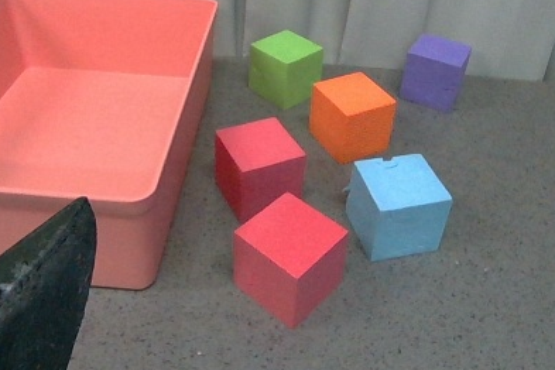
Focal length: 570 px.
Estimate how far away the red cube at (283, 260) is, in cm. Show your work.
Physical size ≈ 7.8 cm
Edge pixels: (254, 298), (321, 214)
Size in the image = √((321 − 254)² + (298 − 214)²) = 107 px
Distance from the camera = focal length × physical size ÷ size in the image = 570 × 7.8 ÷ 107 = 41.6 cm
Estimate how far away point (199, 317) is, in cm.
40.8
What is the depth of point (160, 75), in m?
0.682
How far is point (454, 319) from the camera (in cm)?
41.8
